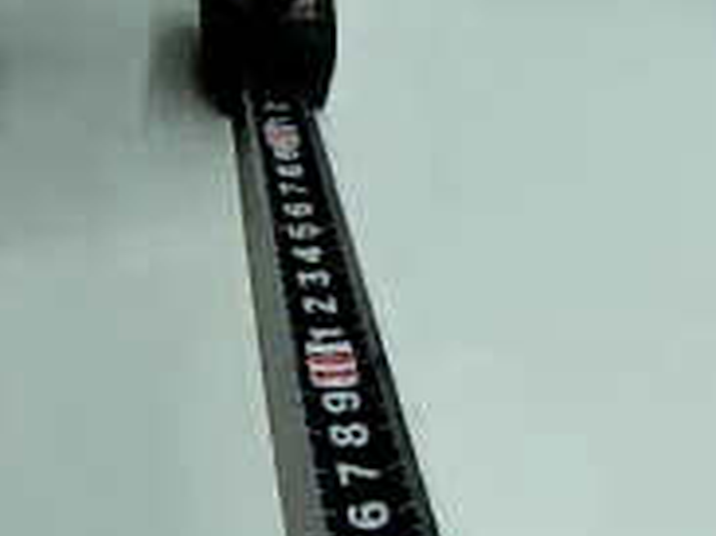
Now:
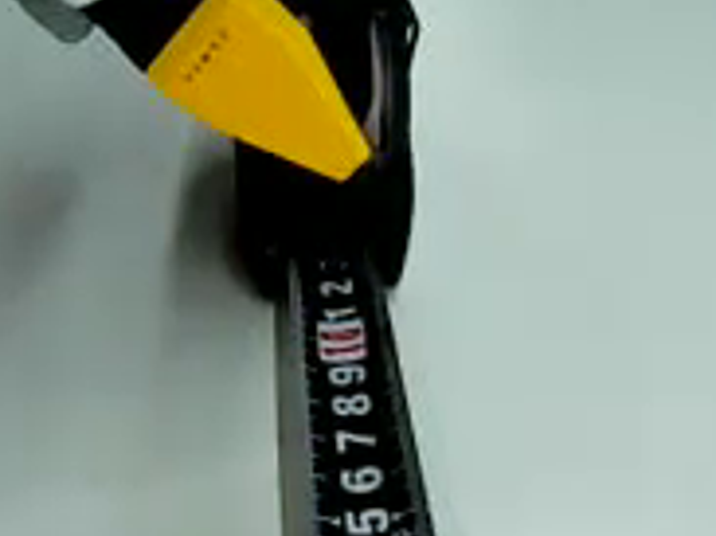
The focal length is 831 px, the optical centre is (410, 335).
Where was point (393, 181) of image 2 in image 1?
[322, 35]
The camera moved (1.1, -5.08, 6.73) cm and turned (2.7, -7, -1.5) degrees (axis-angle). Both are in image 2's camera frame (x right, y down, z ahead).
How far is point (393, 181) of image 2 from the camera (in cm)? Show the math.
Same point in image 1: (322, 35)
Lens distortion: too large to triangulate
Estimated depth ≈ 21.4 cm
